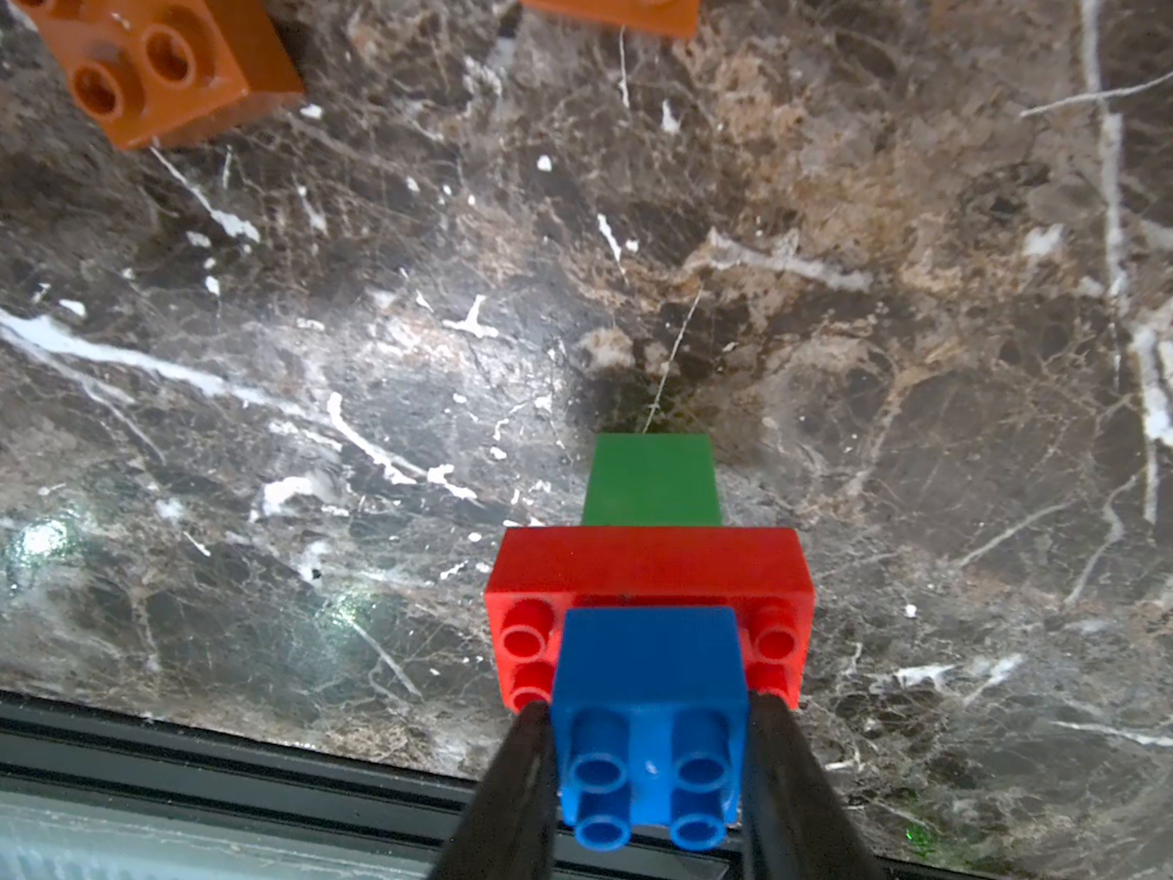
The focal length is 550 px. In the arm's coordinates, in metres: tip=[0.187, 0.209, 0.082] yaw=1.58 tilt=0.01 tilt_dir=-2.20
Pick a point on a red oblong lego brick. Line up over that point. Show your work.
Red oblong lego brick: pixel (559, 567)
Spot straight below the gripper: (658, 727)
Offset right in the image ≈ -0.020 m
Offset up in the image ≈ 0.013 m
Image right, in the arm's axes = (cos(yaw), sin(yaw)) = (cos(1.58), sin(1.58)) = (-0.009, 1.000)
Image up, in the arm's axes = (-sin(yaw), cos(yaw)) = (-1.000, -0.009)
Move = offset right × image right + offset up × image up = -0.020 × (-0.009, 1.000) + 0.013 × (-1.000, -0.009) = (-0.013, -0.020) m
Goal = tip + move = (0.187, 0.209) + (-0.013, -0.020) = (0.174, 0.189) m
Length of the move = √((-0.013)² + (-0.020)²) = 0.024 m
Lined up already (within 0.02 m)? 0.024 ≥ 0.02, so no
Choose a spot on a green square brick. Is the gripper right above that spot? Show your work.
Green square brick: pixel (652, 474)
Spot straight below the gripper: (658, 727)
Offset right in the image ≈ -0.002 m
Offset up in the image ≈ 0.013 m
Image right, in the arm's axes = (cos(yaw), sin(yaw)) = (cos(1.58), sin(1.58)) = (-0.009, 1.000)
Image up, in the arm's axes = (-sin(yaw), cos(yaw)) = (-1.000, -0.009)
Move = offset right × image right + offset up × image up = -0.002 × (-0.009, 1.000) + 0.013 × (-1.000, -0.009) = (-0.013, -0.002) m
Goal = tip + move = (0.187, 0.209) + (-0.013, -0.002) = (0.174, 0.207) m
Length of the move = √((-0.013)² + (-0.002)²) = 0.013 m
Lined up (within 0.02 m)? 0.013 < 0.02, so yes
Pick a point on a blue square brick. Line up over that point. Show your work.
Blue square brick: pixel (647, 691)
Spot straight below the gripper: (658, 727)
Offset right in the image ≈ -0.002 m
Offset up in the image ≈ 0.012 m
Image right, in the arm's axes = (cos(yaw), sin(yaw)) = (cos(1.58), sin(1.58)) = (-0.009, 1.000)
Image up, in the arm's axes = (-sin(yaw), cos(yaw)) = (-1.000, -0.009)
Move = offset right × image right + offset up × image up = -0.002 × (-0.009, 1.000) + 0.012 × (-1.000, -0.009) = (-0.012, -0.002) m
Goal = tip + move = (0.187, 0.209) + (-0.012, -0.002) = (0.175, 0.207) m
Length of the move = √((-0.012)² + (-0.002)²) = 0.012 m
Lined up already (within 0.02 m)? 0.012 < 0.02, so yes
